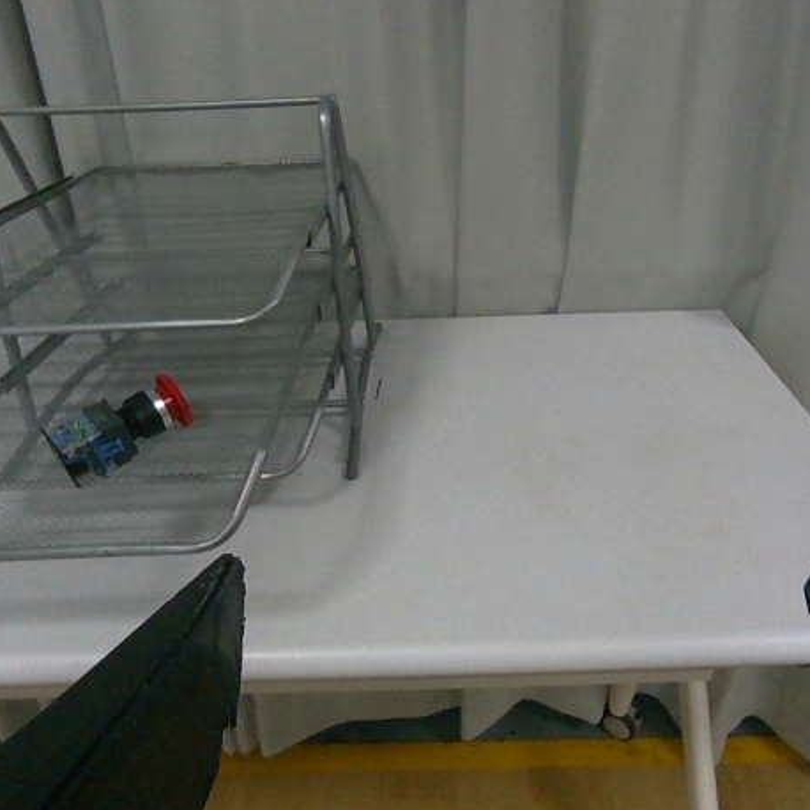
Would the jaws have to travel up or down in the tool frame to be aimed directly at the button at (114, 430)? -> down
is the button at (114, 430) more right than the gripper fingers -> no
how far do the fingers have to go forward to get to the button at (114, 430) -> 31.0 cm
